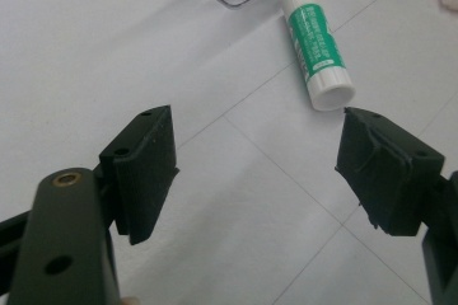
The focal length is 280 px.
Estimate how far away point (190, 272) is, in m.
0.130
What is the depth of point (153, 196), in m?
0.088
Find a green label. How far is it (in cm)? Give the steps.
Pixel: (316, 54)
Edge pixels: (294, 46), (329, 33)
Apparent size = √((329 − 294)² + (46 − 33)²) = 37 px
True size ≈ 2.2 cm
Distance from the camera = focal length × true size ÷ apparent size = 280 × 2.2 ÷ 37 = 16.6 cm
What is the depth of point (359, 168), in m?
0.097
